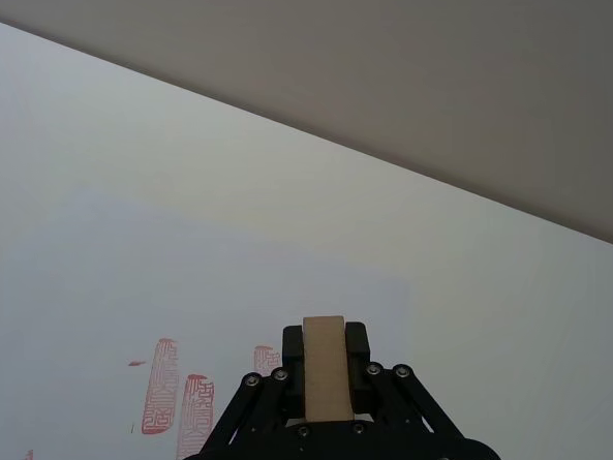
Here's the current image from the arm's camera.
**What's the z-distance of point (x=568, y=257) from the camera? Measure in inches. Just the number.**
9.9

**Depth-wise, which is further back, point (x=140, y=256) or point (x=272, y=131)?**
point (x=272, y=131)

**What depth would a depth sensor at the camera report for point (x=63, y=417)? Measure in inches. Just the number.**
6.1

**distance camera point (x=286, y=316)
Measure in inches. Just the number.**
7.7

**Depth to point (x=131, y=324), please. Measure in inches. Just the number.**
7.1

